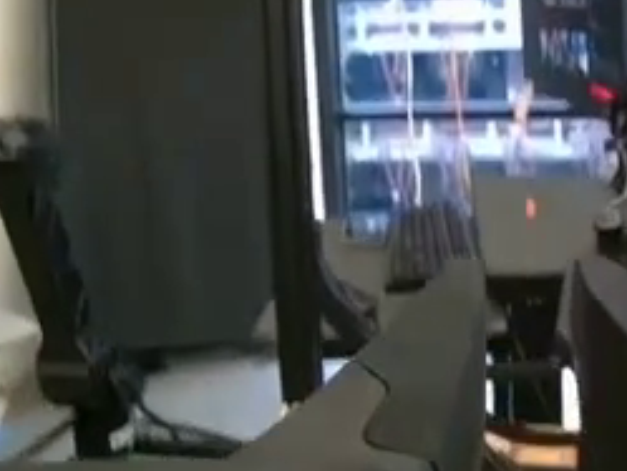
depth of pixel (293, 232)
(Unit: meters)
0.823 m.

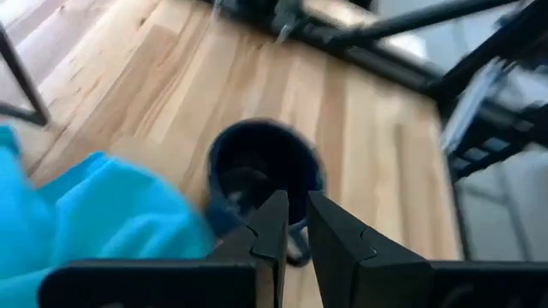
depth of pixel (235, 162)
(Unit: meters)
0.270 m.

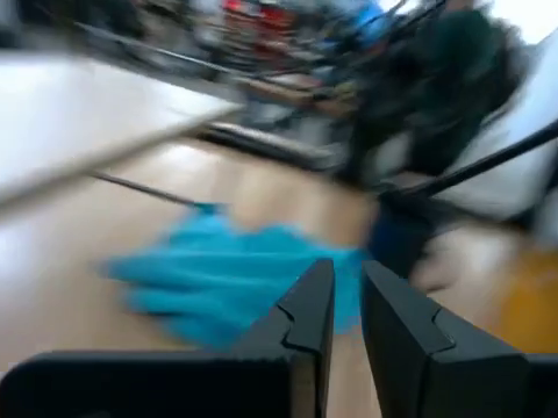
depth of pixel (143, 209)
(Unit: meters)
0.474 m.

